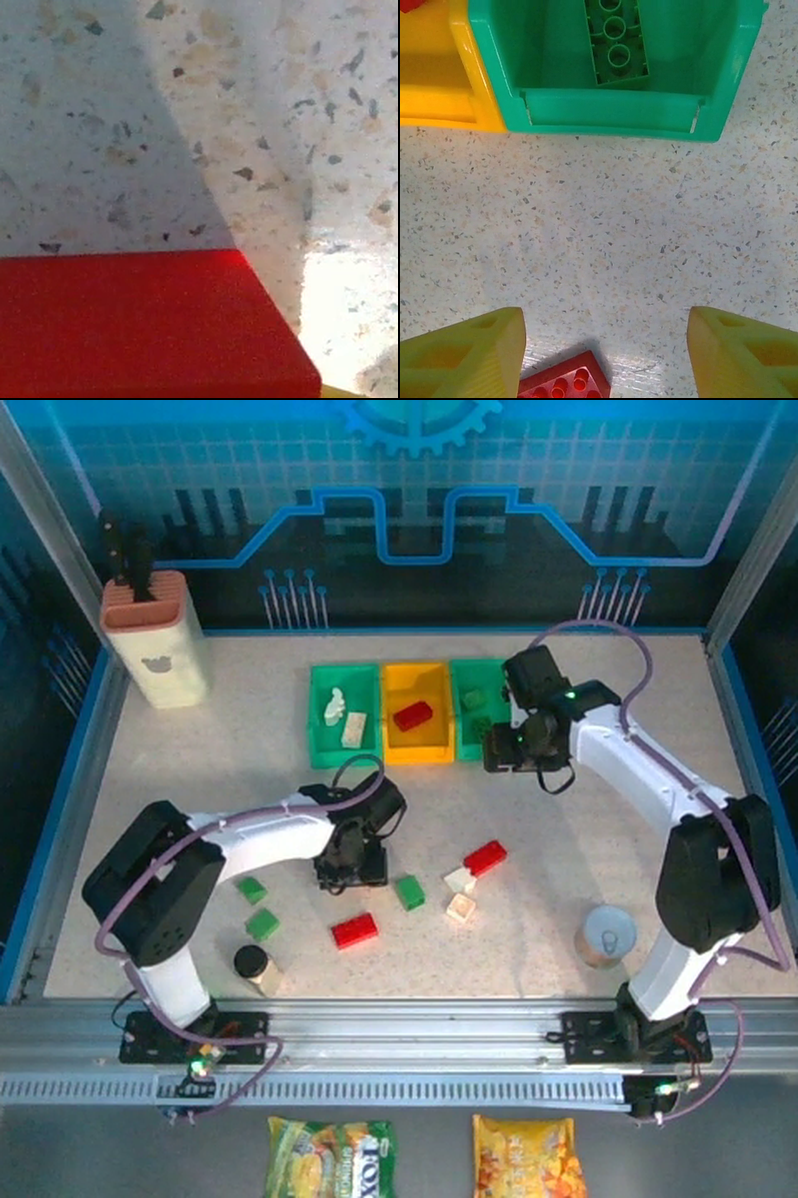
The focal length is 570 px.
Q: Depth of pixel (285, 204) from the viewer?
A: 89 millimeters.
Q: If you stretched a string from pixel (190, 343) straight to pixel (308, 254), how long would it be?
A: 32 millimeters.
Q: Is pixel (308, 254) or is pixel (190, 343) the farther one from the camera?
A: Pixel (308, 254).
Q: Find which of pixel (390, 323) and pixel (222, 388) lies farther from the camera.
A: Pixel (390, 323).
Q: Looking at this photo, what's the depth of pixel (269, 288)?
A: 94 millimeters.
